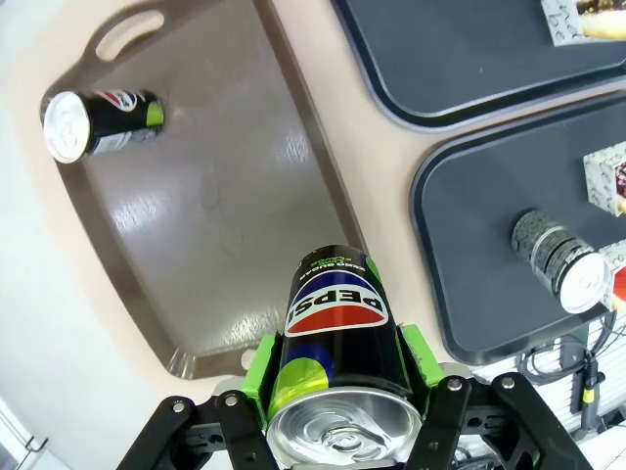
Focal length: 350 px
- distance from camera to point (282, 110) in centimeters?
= 30.0
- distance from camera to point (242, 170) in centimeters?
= 32.5
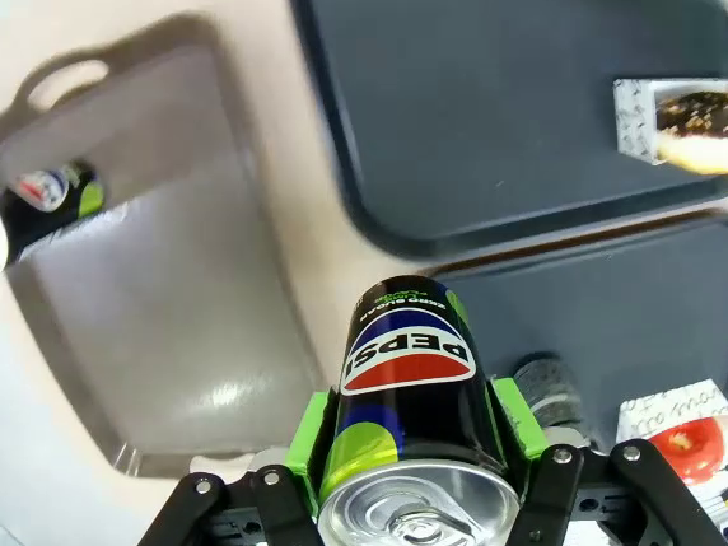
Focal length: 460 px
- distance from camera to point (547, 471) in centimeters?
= 8.5
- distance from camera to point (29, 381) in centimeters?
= 43.4
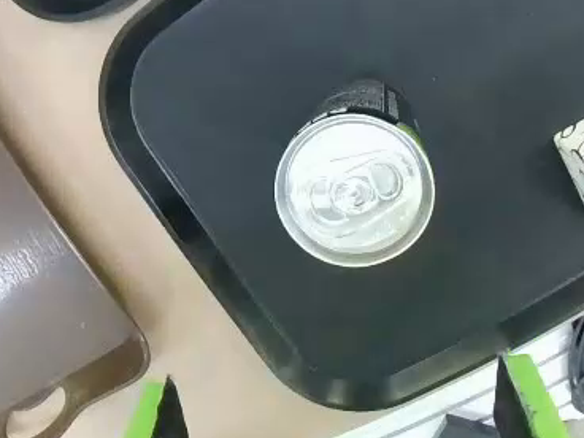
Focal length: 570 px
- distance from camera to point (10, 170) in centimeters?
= 33.1
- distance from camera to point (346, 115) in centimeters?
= 18.1
